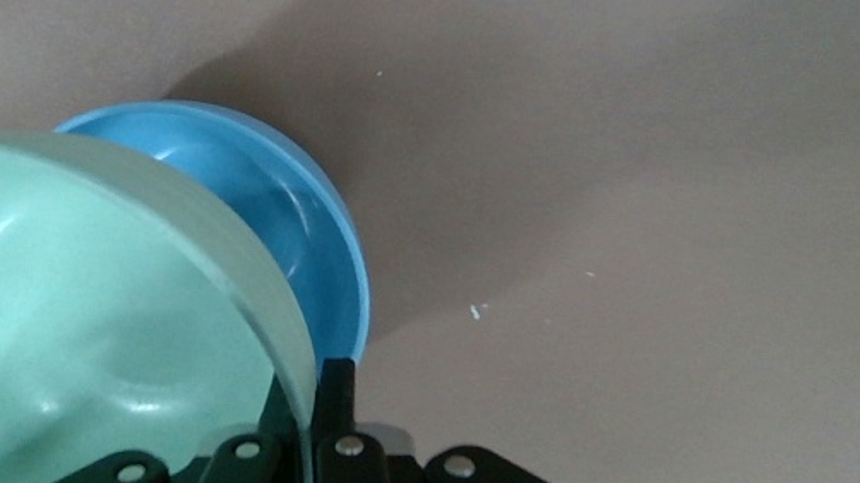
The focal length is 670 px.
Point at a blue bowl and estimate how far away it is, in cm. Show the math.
Position in the image: (304, 211)
Edges: (140, 102), (368, 314)
Span in the image = √((368 - 140)² + (314 - 102)²) = 311 px
Real span ≈ 10.7 cm
Distance = focal length × real span / span in the image = 670 × 10.7 / 311 = 23.1 cm
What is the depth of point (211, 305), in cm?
19.5
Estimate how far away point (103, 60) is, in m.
0.261
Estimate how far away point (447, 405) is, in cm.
29.0
